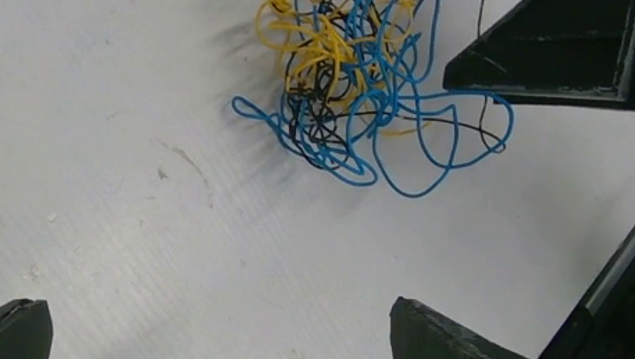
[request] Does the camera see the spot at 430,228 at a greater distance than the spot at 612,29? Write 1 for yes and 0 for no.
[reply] 1
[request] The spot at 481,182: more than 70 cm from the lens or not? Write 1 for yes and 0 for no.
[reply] 0
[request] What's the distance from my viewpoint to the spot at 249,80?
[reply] 33.2 cm
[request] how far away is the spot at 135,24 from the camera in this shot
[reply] 30.0 cm
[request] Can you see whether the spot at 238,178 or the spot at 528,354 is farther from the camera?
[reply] The spot at 528,354
